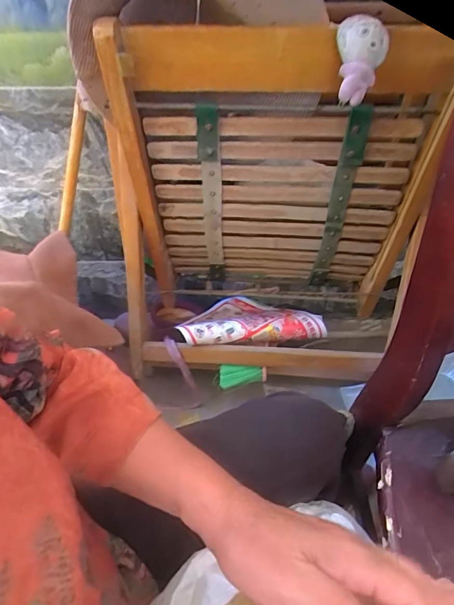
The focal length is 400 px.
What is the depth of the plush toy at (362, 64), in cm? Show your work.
Edge pixels: (355, 15), (359, 105)
True size across the line of sight ≈ 11.4 cm
Apparent size = √((359 − 355)² + (105 − 15)²) = 90 px
Distance from the camera = focal length × true size ÷ apparent size = 400 × 11.4 ÷ 90 = 50.7 cm
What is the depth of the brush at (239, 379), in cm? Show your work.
Edge pixels: (217, 377), (266, 377)
True size across the line of sight ≈ 10.2 cm
Apparent size = 266 − 217 = 49 px
Distance from the camera = focal length × true size ÷ apparent size = 400 × 10.2 ÷ 49 = 83.3 cm
